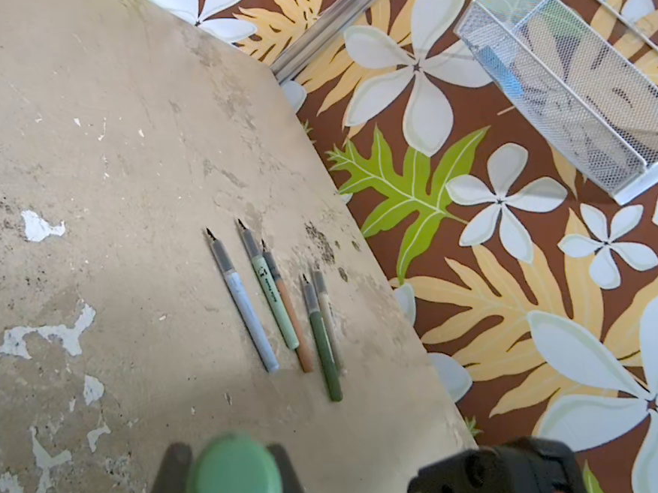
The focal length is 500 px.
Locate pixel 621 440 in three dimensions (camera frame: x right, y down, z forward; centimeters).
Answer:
(33.1, 20.8, 71.3)

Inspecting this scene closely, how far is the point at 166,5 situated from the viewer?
2.116 ft

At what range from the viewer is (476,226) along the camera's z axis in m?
0.783

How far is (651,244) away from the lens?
0.697 m

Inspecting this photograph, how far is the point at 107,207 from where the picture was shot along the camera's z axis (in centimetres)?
34.2

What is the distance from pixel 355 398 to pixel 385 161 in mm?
428

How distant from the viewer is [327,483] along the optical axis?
0.410 metres

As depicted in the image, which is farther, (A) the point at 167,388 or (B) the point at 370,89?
(B) the point at 370,89

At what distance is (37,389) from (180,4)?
0.575 metres

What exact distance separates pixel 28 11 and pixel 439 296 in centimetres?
64.6

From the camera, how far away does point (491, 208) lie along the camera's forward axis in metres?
0.774

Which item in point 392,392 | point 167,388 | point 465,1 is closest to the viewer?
point 167,388

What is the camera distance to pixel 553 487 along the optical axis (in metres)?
0.159

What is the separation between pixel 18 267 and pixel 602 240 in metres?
0.681

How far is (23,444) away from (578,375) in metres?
0.676

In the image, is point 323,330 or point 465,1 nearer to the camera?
point 323,330

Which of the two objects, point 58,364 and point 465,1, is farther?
point 465,1

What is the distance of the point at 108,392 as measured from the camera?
0.275 m

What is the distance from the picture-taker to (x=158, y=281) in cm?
35.1

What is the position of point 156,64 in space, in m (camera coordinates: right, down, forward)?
(-0.188, -0.185, 0.508)

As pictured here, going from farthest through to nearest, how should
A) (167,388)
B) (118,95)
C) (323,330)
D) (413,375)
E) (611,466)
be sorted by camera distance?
(611,466), (413,375), (323,330), (118,95), (167,388)

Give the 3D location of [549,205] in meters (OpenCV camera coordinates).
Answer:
(0.279, -0.057, 0.743)
